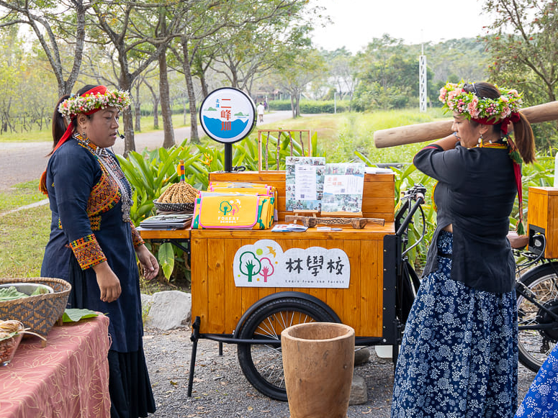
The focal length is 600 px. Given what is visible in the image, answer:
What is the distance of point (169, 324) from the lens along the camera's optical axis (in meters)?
5.52

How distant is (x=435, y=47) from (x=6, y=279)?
75499 mm

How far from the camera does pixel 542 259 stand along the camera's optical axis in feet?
12.6

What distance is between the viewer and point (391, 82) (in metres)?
51.2

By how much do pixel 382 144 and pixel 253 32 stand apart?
2338 cm

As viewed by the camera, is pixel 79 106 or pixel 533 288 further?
pixel 533 288

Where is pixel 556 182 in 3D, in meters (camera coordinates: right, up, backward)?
(1.92, 0.18, -4.08)

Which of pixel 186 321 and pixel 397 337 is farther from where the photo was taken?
pixel 186 321

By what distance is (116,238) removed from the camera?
10.1ft

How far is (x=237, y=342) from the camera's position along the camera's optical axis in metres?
3.64

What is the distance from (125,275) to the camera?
3116 millimetres

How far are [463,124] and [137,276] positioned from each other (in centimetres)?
185

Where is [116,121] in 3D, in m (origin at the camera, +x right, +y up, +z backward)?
(-0.82, 0.44, -3.10)

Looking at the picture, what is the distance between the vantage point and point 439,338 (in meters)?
2.77

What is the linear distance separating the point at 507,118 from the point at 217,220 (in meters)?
1.80

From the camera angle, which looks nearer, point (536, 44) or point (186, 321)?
point (186, 321)

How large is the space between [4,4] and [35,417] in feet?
46.9

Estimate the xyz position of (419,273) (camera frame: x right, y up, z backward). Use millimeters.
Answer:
(1392, -641, -5909)

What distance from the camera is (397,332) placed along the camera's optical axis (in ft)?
11.9

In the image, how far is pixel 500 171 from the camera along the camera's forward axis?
2651 mm

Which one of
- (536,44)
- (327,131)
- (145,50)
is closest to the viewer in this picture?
(536,44)

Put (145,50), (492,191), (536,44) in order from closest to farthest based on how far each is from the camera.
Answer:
1. (492,191)
2. (536,44)
3. (145,50)

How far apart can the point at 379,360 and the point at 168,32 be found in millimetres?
17223
